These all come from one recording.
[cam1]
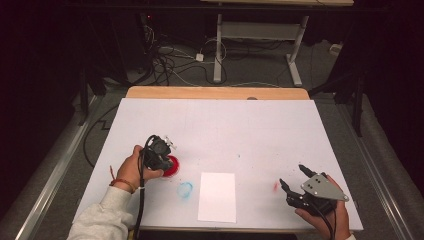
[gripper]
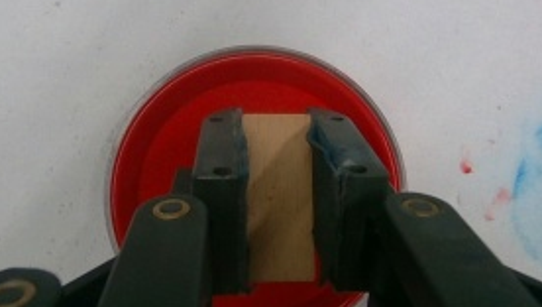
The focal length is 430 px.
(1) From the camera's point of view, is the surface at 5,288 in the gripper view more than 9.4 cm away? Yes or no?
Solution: No.
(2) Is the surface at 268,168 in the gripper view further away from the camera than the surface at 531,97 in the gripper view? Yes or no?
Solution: No.
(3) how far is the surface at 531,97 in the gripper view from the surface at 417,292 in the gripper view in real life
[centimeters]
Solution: 9.0
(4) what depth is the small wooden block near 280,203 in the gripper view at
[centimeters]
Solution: 10.1
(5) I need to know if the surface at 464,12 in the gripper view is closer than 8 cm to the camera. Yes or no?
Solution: No.
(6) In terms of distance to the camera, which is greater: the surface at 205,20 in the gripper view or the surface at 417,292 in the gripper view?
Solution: surface at 205,20 in the gripper view
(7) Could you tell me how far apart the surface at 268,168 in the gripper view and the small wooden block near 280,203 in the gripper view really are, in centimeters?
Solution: 0.9
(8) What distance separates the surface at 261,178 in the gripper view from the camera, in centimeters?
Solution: 10.1
